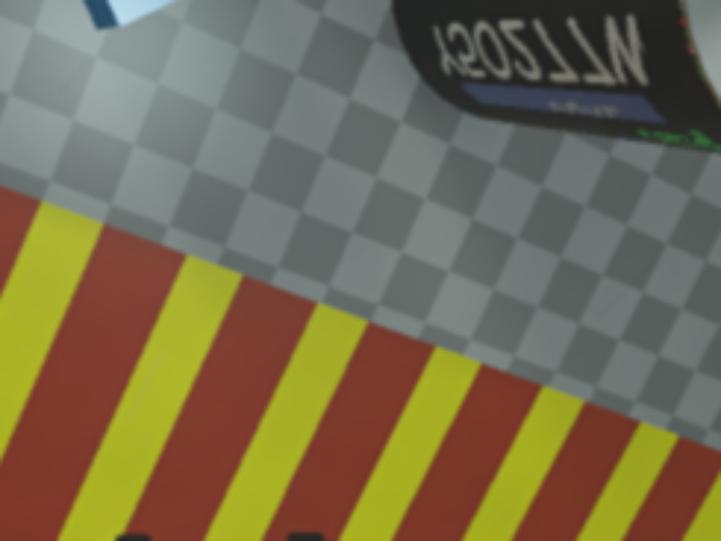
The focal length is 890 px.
### Along the viewing direction, how far away is the spot at pixel (60,124)?
A: 21 cm B: 31 cm
A

### Camera distance of the spot at pixel (619,48)?
A: 32 cm B: 16 cm
B

### How far does the camera sit from the spot at pixel (442,471)?
A: 13 cm B: 60 cm C: 6 cm D: 28 cm
D

### is the spot at pixel (266,119) closer than 10 cm to the camera
A: Yes B: No
B

### Estimate the camera's range to the spot at pixel (401,539).
A: 18 cm B: 12 cm C: 8 cm D: 28 cm
D

### Where along the depth axis is the spot at pixel (684,239), counting from the camera?
A: 29 cm B: 45 cm C: 72 cm
A

### I want to know how far the spot at pixel (595,368) is from the camera.
A: 18 cm B: 29 cm
B

### The spot at pixel (684,239) from the spot at pixel (442,471), distance?
A: 5 cm B: 10 cm
B

